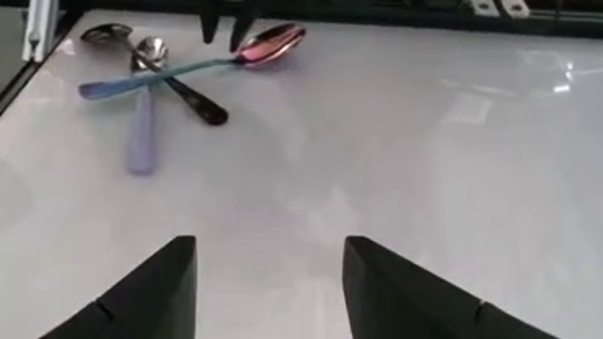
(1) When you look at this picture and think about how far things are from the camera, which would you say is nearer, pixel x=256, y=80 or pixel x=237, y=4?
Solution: Pixel x=256, y=80
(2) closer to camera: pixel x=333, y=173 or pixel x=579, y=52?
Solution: Pixel x=333, y=173
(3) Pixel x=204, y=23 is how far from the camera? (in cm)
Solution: 41.1 centimetres
